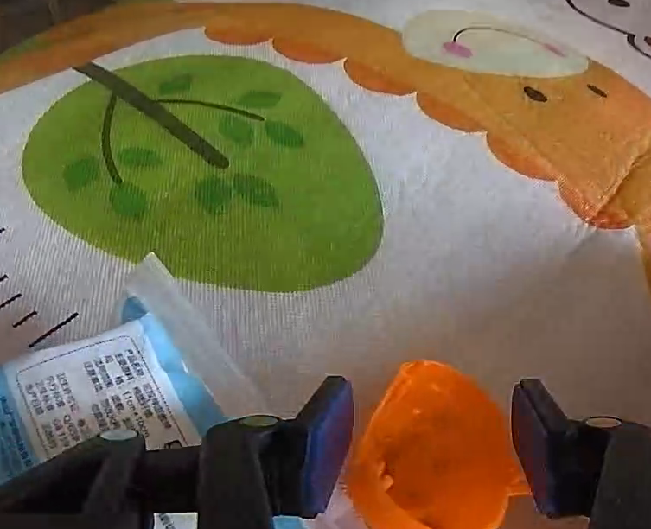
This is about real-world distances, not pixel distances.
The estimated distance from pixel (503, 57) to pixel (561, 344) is 210 millimeters.
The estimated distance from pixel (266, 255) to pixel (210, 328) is 38 millimeters.
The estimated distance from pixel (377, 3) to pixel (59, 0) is 1048 millimeters.
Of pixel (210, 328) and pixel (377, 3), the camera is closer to pixel (210, 328).
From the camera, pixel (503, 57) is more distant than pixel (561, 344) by 141 millimeters.
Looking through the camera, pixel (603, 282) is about 244 millimeters away.
